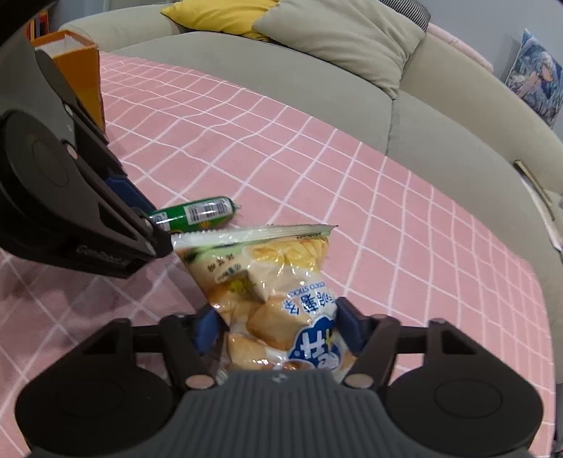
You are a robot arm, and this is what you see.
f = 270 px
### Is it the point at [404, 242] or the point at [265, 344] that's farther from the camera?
the point at [404, 242]

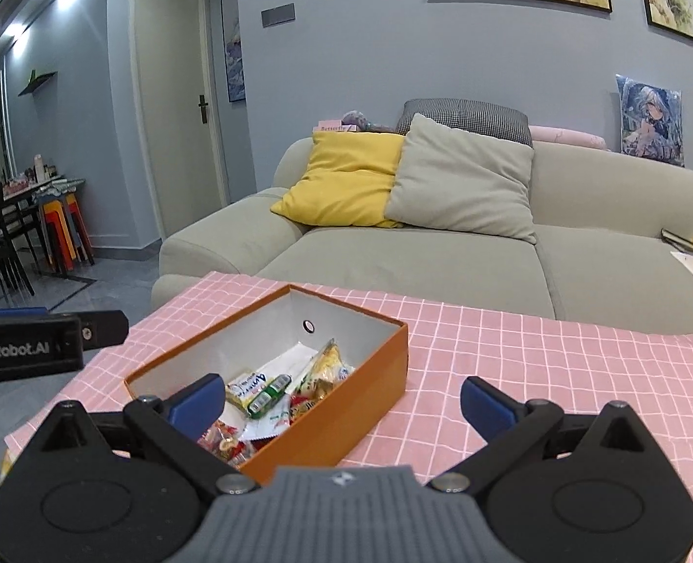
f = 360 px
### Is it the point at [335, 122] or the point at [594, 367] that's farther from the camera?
the point at [335, 122]

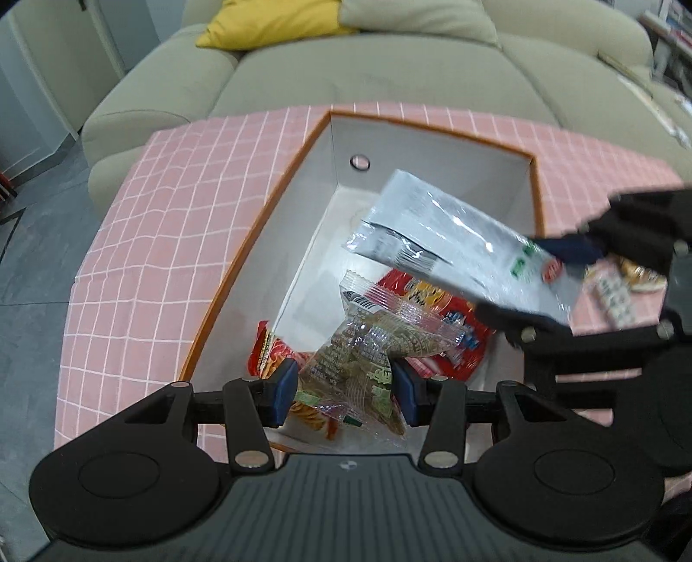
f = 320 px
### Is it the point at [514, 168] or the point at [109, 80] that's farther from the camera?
the point at [109, 80]

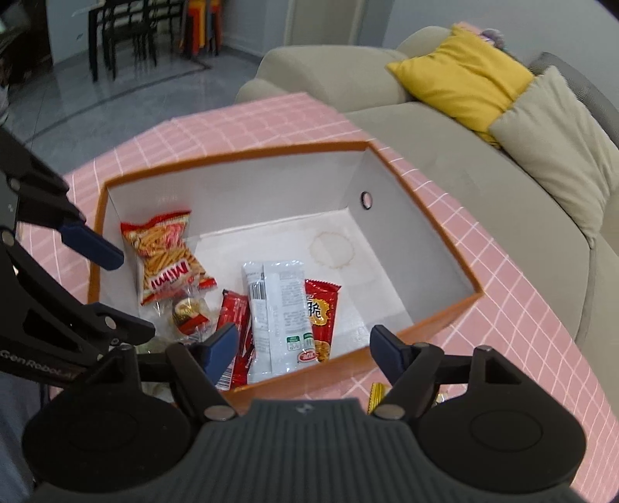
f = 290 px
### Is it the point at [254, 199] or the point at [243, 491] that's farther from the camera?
the point at [254, 199]

